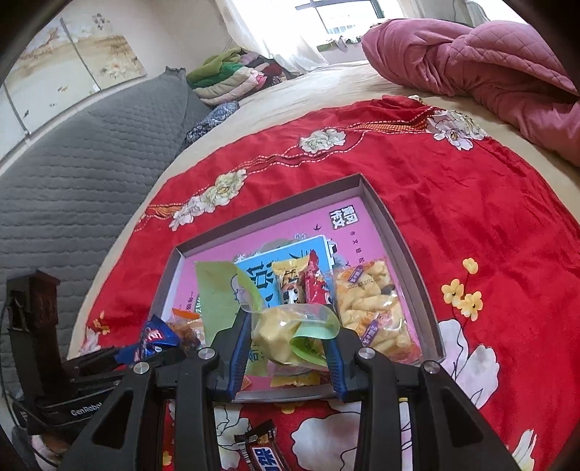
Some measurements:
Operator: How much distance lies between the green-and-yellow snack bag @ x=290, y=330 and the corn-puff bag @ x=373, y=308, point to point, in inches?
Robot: 2.8 inches or so.
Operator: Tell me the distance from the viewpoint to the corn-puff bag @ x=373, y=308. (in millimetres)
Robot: I'd estimate 143 millimetres.
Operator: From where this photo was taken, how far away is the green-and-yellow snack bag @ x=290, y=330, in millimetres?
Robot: It's roughly 103 millimetres from the lens.
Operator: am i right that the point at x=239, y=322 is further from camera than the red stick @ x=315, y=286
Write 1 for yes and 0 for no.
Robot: 0
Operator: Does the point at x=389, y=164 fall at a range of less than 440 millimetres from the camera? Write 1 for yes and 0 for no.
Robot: 1
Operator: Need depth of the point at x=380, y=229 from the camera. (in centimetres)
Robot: I'd estimate 21.8 centimetres.
